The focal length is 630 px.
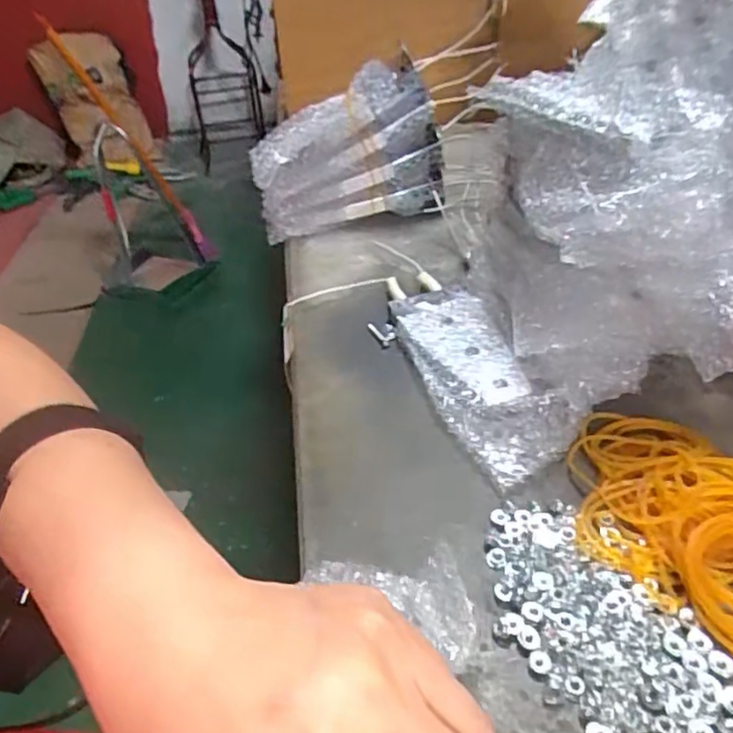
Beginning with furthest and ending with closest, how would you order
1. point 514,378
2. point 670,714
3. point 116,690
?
point 514,378
point 670,714
point 116,690

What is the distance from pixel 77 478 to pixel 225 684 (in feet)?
0.376

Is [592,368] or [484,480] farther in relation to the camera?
[592,368]

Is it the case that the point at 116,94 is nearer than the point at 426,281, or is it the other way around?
the point at 426,281

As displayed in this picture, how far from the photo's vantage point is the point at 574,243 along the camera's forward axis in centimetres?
32.9

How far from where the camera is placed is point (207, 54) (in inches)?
101.72

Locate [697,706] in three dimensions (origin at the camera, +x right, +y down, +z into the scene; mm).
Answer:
(122, 125, 234)

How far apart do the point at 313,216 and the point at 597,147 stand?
0.980 ft

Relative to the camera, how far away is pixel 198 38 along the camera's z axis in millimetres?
2537

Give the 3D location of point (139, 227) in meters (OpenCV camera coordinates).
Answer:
(-0.856, -0.524, 2.385)

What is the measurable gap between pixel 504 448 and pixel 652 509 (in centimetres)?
7.6

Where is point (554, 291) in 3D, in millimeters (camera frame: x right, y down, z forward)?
(107, -43, 361)

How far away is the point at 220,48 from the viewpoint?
8.458 feet

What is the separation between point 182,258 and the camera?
213.0cm

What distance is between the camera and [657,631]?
25.7cm

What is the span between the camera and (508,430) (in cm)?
34.3

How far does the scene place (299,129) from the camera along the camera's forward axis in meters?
0.547

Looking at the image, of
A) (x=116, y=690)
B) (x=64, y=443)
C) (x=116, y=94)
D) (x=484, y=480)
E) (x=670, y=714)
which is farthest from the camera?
(x=116, y=94)

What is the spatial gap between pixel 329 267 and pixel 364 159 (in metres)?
0.104

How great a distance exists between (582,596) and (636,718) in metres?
0.050

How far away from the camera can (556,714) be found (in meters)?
0.238

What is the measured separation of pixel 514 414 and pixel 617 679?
14.1 centimetres
